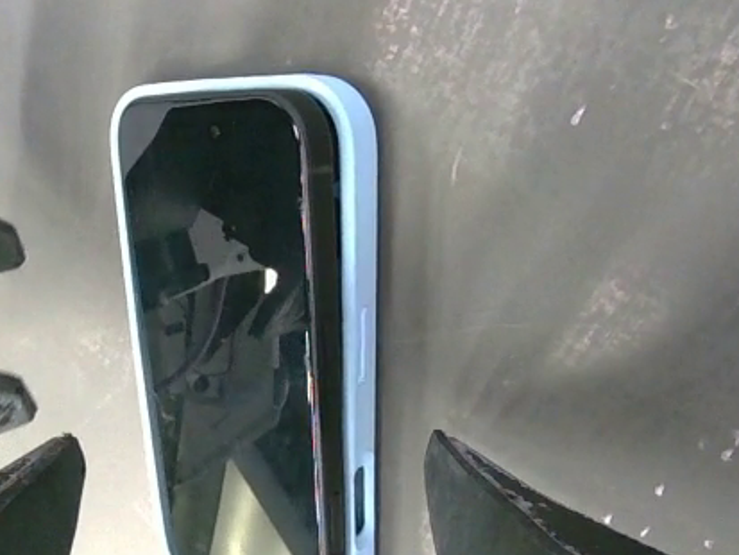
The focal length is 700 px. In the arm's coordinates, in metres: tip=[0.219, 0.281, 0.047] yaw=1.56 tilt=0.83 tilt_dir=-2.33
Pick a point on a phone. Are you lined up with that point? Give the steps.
Phone: pixel (242, 176)
Going straight down, the gripper lands at: (300, 425)
Error right in the image ≈ -0.014 m
Error up in the image ≈ 0.055 m
Image right, in the arm's axes = (cos(yaw), sin(yaw)) = (cos(1.56), sin(1.56)) = (0.011, 1.000)
Image up, in the arm's axes = (-sin(yaw), cos(yaw)) = (-1.000, 0.011)
Move = error right × image right + error up × image up = -0.014 × (0.011, 1.000) + 0.055 × (-1.000, 0.011) = (-0.055, -0.013) m
New position = tip + move = (0.219, 0.281) + (-0.055, -0.013) = (0.164, 0.268) m
Distance to move = √((-0.055)² + (-0.013)²) = 0.057 m
Lined up (within 0.02 m)? 0.057 ≥ 0.02, so no
